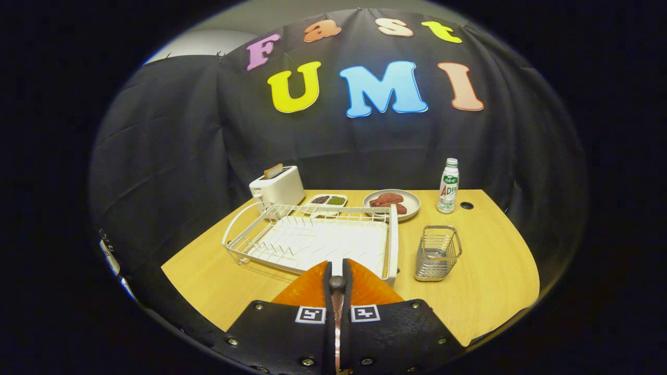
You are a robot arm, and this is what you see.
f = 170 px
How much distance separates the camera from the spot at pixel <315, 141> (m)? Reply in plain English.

The spot at pixel <315, 141> has a depth from the camera of 0.764 meters.

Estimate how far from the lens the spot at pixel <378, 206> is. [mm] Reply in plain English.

The spot at pixel <378, 206> is at a depth of 584 millimeters.

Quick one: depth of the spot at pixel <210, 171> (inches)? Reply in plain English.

Along the camera's viewing axis, the spot at pixel <210, 171> is 32.8 inches out.

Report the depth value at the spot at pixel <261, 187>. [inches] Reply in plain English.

The distance from the camera to the spot at pixel <261, 187> is 21.1 inches.

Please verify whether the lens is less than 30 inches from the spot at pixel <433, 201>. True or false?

true

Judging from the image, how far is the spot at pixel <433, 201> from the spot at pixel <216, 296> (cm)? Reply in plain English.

Between the spot at pixel <433, 201> and the spot at pixel <216, 296>, the distance is 77.4 centimeters.

